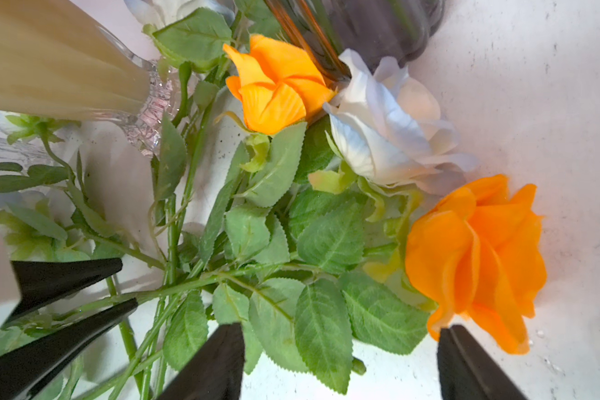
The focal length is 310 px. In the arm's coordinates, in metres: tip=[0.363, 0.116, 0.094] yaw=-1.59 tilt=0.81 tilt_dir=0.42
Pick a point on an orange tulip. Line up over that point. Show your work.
Orange tulip: at (280, 87)
Spot straight below the gripper: (394, 313)
Error right in the image ≈ -0.044 m
Error up in the image ≈ 0.097 m
Image right, in the arm's axes = (cos(yaw), sin(yaw)) = (cos(-1.59), sin(-1.59)) = (-0.019, -1.000)
Image up, in the arm's axes = (-sin(yaw), cos(yaw)) = (1.000, -0.019)
Move = error right × image right + error up × image up = -0.044 × (-0.019, -1.000) + 0.097 × (1.000, -0.019) = (0.098, 0.042) m
Target = tip + move = (0.363, 0.116) + (0.098, 0.042) = (0.461, 0.158) m
Distance to move = √(0.098² + 0.042²) = 0.107 m
Lined up before the move (within 0.02 m)? 0.107 ≥ 0.02, so no
